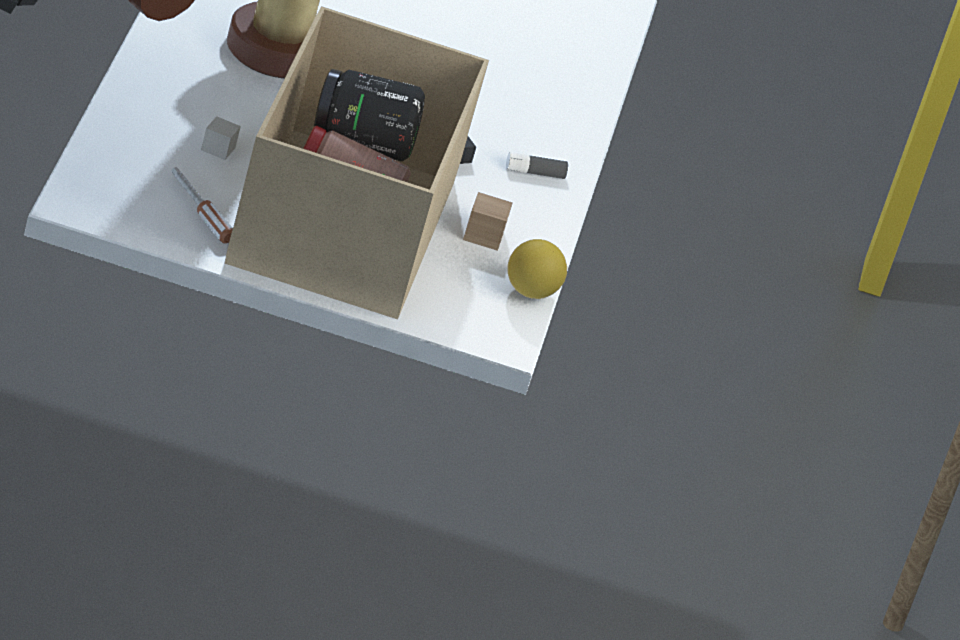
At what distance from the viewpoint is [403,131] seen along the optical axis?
4.694 m

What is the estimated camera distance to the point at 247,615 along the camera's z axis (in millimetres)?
5329

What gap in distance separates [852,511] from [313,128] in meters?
1.407

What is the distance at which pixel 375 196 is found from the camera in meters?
4.574

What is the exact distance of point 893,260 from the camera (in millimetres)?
6352

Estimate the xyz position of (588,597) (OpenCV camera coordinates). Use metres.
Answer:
(0.141, 0.360, 5.523)

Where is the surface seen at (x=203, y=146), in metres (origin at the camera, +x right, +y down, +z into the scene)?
(-0.313, -0.196, 4.824)

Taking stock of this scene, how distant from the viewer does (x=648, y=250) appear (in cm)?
621.5

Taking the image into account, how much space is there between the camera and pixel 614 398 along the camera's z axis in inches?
232.09

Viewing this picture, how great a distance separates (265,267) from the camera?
465.2cm

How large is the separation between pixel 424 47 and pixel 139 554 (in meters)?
0.906

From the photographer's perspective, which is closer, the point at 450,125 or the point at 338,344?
the point at 450,125

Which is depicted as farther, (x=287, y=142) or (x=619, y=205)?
(x=619, y=205)

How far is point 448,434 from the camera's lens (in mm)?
5736

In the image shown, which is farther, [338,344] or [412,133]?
[338,344]

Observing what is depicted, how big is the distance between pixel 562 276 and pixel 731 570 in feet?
3.367

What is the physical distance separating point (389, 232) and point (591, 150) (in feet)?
1.638
